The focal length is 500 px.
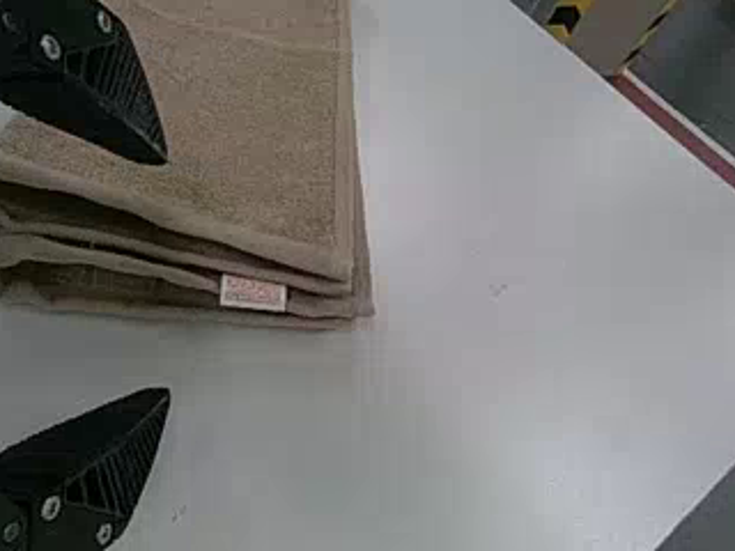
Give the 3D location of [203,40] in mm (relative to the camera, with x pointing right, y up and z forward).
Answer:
(-112, 160, 334)

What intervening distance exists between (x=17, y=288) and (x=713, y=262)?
44.5 cm

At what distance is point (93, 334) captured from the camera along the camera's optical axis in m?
0.208

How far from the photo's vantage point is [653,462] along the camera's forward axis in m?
0.253

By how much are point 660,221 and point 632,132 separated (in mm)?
125

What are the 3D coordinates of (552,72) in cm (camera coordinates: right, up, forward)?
(18.6, 20.5, 50.2)

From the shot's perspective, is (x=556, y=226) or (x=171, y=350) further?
(x=556, y=226)

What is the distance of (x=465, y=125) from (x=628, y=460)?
10.19 inches

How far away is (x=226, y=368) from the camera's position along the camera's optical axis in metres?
0.215

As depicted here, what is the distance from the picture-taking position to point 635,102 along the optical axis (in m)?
2.655

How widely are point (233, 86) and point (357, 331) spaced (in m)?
0.177

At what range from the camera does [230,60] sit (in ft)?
1.067

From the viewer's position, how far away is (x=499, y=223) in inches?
13.00

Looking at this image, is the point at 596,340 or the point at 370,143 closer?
the point at 596,340

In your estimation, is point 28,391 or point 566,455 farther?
point 566,455

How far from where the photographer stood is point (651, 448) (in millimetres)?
258

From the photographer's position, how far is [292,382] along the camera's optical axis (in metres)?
0.219

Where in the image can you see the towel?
(244, 138)
